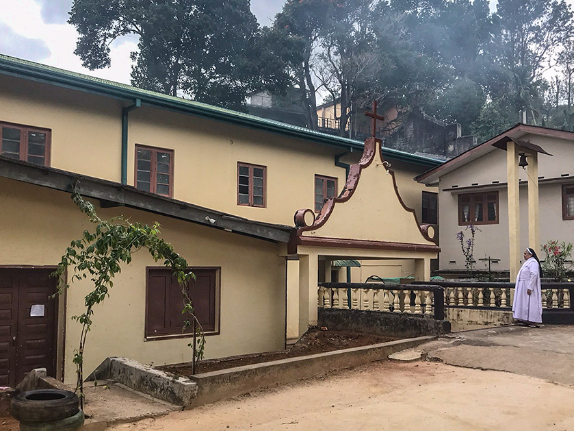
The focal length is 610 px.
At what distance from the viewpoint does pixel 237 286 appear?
1293cm

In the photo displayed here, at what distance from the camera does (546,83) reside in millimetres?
47487

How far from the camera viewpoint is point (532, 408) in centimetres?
667

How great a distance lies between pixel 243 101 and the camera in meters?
42.3

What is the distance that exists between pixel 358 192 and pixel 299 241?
229cm

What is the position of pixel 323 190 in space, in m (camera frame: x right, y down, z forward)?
(1.13, -0.78, 18.56)

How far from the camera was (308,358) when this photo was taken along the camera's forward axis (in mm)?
8965

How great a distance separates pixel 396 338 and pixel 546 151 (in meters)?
11.3

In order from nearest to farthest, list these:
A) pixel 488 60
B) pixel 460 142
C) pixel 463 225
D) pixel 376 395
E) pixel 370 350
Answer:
1. pixel 376 395
2. pixel 370 350
3. pixel 463 225
4. pixel 460 142
5. pixel 488 60

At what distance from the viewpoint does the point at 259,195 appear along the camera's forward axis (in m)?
16.7

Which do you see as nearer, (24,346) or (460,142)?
(24,346)

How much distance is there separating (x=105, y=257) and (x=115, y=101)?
7.38m

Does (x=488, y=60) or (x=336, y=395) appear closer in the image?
(x=336, y=395)

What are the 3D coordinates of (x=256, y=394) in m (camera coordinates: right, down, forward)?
(-0.40, 2.36, 8.06)

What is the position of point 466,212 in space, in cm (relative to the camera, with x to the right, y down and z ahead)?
(656, -10, 2209)

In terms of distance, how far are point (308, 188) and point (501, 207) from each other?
300 inches

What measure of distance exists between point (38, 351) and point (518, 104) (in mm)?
41312

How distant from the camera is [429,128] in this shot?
42972 mm

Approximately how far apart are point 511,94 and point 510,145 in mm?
33601

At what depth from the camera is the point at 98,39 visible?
142ft

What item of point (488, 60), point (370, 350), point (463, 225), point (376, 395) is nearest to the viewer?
point (376, 395)

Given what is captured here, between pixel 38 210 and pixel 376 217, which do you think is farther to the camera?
pixel 376 217

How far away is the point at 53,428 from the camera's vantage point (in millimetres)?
6107
